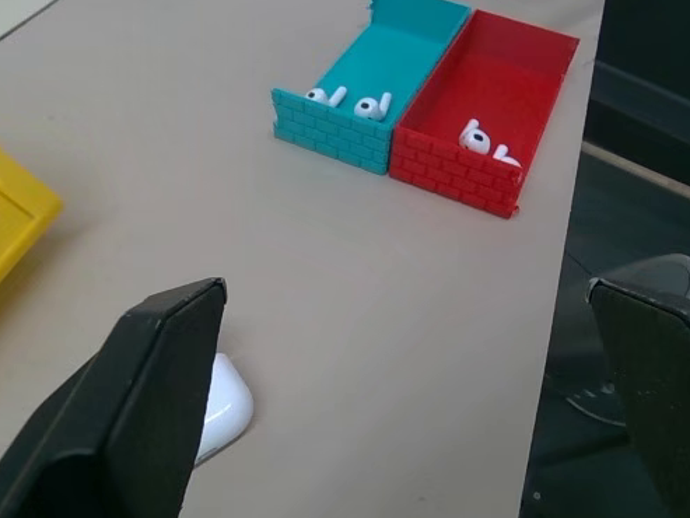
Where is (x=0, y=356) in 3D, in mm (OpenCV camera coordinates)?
(-139, 40, 224)

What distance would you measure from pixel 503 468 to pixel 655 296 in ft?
0.457

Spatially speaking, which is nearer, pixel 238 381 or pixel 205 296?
pixel 205 296

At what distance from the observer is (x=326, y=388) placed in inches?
8.82

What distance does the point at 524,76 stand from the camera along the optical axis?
0.359 meters

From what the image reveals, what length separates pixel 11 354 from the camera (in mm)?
224

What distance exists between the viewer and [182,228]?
0.272m

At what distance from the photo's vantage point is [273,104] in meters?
0.302

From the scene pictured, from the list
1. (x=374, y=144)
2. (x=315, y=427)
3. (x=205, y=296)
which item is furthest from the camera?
(x=374, y=144)

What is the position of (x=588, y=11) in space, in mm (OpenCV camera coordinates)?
(184, -187, 414)

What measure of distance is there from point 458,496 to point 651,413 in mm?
134

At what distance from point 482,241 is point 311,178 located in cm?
9.6

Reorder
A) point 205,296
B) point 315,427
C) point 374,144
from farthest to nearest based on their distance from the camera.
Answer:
point 374,144 → point 315,427 → point 205,296

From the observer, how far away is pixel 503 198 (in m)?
0.279

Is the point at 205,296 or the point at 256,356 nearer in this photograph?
the point at 205,296

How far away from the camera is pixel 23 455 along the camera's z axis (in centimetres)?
6.1

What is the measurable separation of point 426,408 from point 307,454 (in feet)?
0.166

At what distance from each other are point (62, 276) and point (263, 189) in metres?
0.104

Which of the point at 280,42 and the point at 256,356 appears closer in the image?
the point at 256,356

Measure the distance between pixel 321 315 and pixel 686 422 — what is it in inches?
7.12

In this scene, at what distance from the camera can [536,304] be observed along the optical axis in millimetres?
253

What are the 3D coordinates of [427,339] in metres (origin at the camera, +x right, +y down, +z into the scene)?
(0.036, 0.035, 0.240)

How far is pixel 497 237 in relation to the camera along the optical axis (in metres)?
0.277
